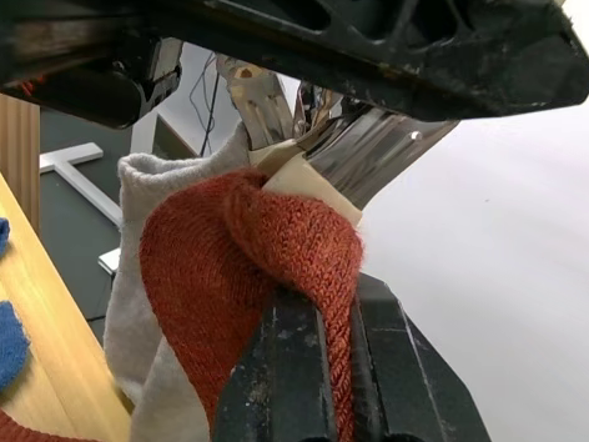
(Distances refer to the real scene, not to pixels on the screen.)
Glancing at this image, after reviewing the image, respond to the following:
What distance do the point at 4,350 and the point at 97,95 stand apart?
22.1 centimetres

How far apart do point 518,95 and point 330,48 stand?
0.03m

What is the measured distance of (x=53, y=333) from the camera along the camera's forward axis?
281 millimetres

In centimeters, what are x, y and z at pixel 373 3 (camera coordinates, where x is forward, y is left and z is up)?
(6.8, -1.1, 3.0)

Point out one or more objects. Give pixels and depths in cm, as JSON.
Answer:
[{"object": "rust-red sock", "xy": [256, 250], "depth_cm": 8.5}]

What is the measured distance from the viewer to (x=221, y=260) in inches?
3.81

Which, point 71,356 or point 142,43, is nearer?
point 142,43

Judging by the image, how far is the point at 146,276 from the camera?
109 mm

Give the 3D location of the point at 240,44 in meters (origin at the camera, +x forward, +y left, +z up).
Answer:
(0.073, 0.008, 0.026)

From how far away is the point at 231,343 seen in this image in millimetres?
96

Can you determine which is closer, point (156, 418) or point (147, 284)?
point (147, 284)

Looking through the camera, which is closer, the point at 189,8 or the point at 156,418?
the point at 189,8

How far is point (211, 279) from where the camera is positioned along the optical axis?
9.8 cm

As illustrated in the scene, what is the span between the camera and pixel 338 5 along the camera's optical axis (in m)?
0.07

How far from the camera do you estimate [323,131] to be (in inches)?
3.83

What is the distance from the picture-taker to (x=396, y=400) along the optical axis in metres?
0.06
